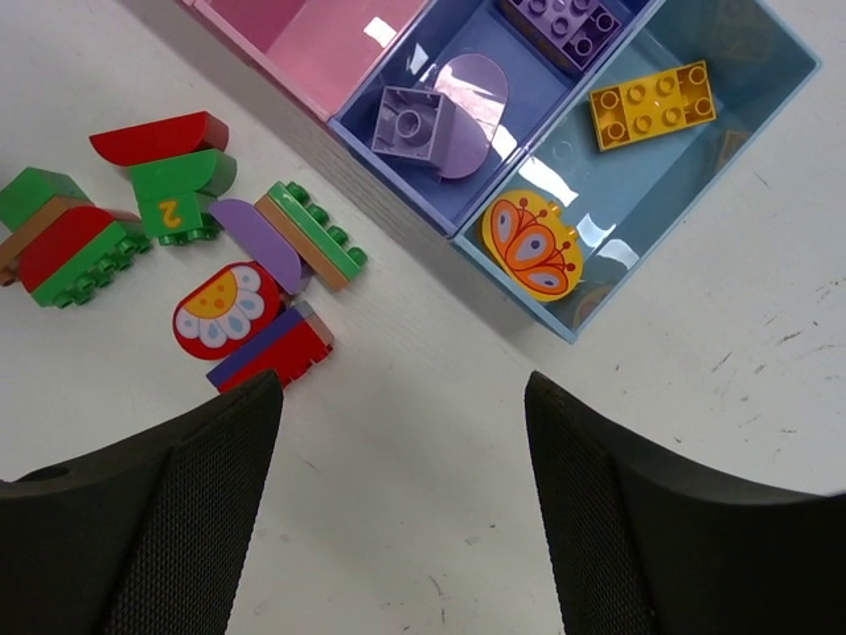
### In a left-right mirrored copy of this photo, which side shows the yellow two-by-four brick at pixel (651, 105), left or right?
left

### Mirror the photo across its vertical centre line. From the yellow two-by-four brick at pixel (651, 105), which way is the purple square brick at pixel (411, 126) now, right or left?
right

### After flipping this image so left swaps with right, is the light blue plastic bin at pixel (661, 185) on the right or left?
left

